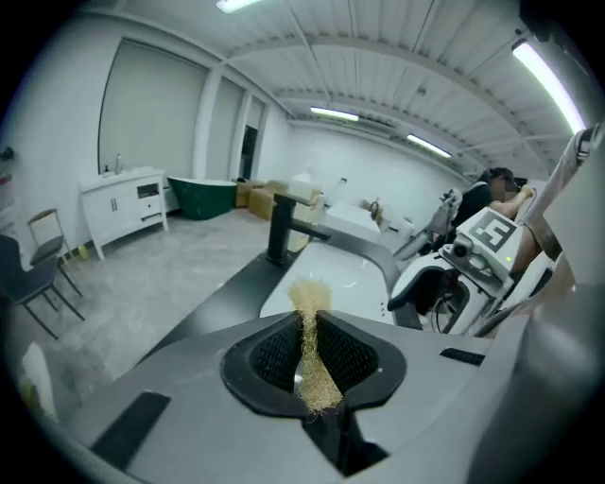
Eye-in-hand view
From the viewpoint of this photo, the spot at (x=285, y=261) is forty-one centimetres away.
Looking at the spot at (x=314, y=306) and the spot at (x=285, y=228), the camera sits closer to the spot at (x=314, y=306).
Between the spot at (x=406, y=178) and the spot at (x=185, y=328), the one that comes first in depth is the spot at (x=185, y=328).
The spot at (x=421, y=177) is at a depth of three hundred sixty-two centimetres.
